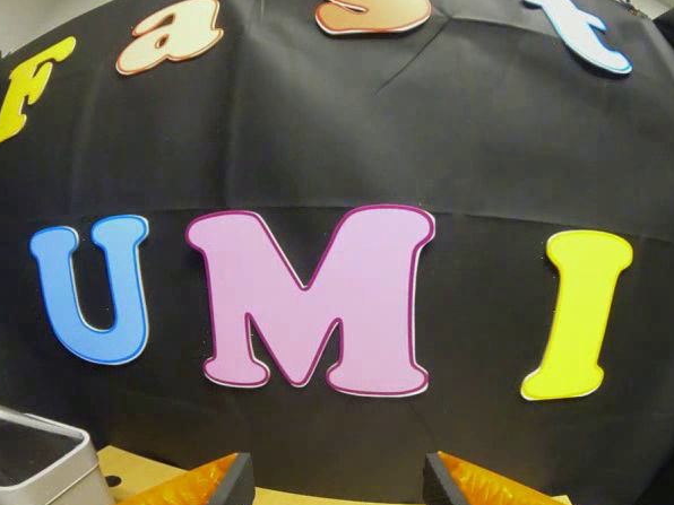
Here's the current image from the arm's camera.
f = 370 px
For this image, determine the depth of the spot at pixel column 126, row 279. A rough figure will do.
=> roughly 61 cm
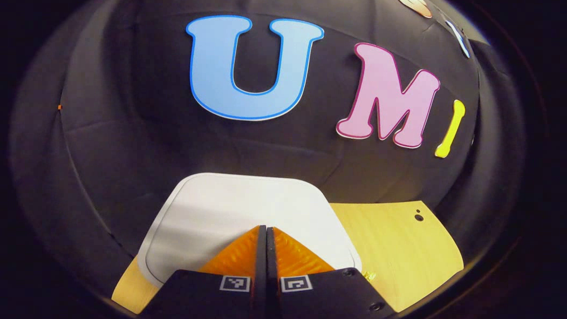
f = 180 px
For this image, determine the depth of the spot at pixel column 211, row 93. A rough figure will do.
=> roughly 36 cm
